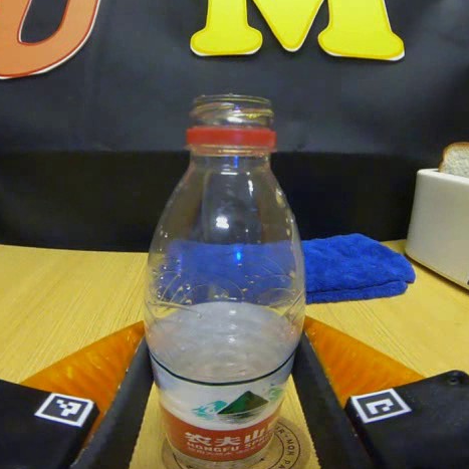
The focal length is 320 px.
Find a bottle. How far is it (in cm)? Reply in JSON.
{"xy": [226, 265], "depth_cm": 9.3}
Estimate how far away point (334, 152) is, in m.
0.442
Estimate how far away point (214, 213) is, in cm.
9.5
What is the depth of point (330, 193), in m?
0.461
